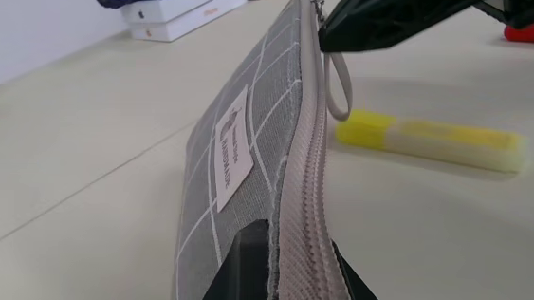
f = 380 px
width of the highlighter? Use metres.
about 0.023 m
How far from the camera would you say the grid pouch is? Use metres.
about 0.127 m
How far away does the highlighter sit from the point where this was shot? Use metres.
about 0.222 m
